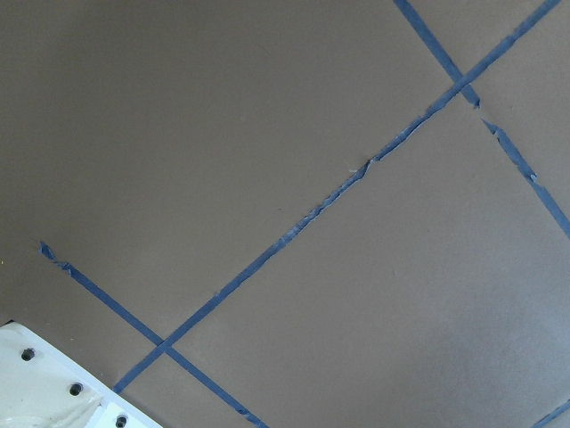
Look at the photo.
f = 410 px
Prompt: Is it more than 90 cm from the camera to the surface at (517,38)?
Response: No

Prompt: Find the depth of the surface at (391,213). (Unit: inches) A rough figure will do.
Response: ~16 in

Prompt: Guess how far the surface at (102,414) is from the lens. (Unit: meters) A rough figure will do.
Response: ~0.43 m

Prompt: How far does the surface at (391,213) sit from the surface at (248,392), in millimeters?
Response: ~252 mm

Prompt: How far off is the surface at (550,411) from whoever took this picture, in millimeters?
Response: ~495 mm

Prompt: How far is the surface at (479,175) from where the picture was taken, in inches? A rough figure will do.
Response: ~16 in

